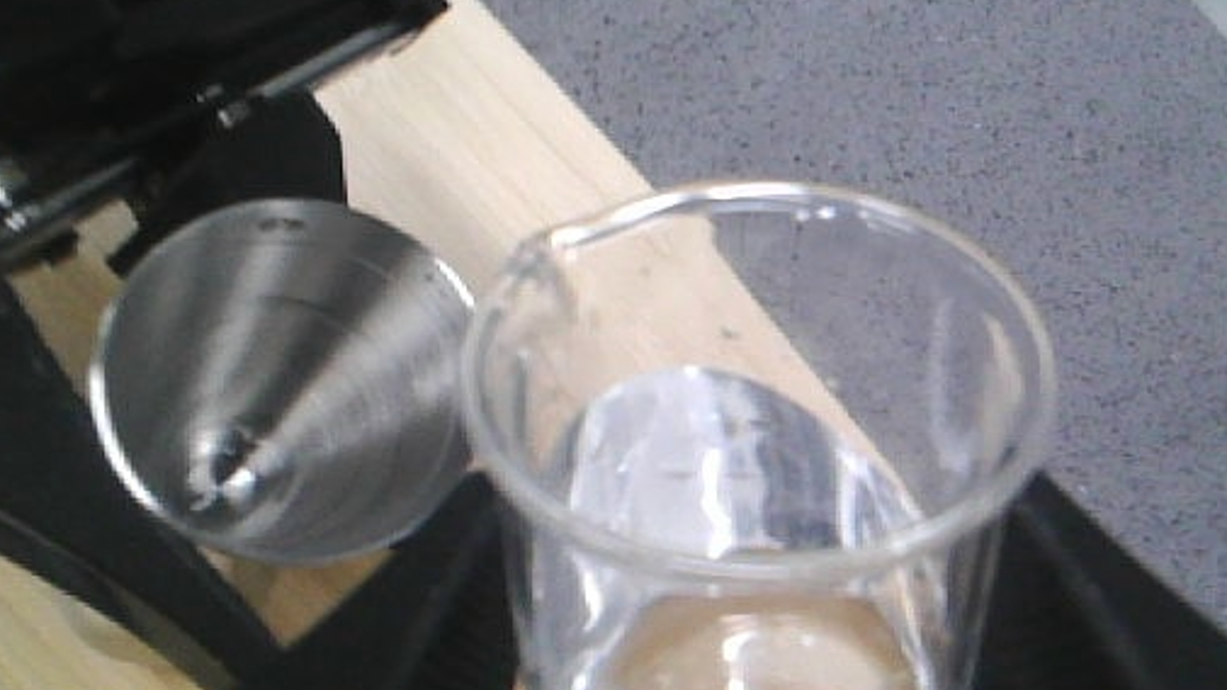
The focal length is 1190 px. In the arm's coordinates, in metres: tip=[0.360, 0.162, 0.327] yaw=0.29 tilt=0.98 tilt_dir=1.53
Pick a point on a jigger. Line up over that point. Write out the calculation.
Jigger: at (278, 348)
Where the gripper would land: (718, 586)
Error right in the image ≈ -0.046 m
Error up in the image ≈ 0.037 m
Image right, in the arm's axes = (cos(yaw), sin(yaw)) = (cos(0.29), sin(0.29)) = (0.958, 0.286)
Image up, in the arm's axes = (-sin(yaw), cos(yaw)) = (-0.286, 0.958)
Move = error right * image right + error up * image up = -0.046 * (0.958, 0.286) + 0.037 * (-0.286, 0.958) = (-0.055, 0.022) m
New position = tip + move = (0.360, 0.162) + (-0.055, 0.022) = (0.305, 0.184) m
Distance to move = sqrt((-0.055)^2 + 0.022^2) = 0.059 m
Already lined up (within 0.02 m)? 0.059 >= 0.02, so no
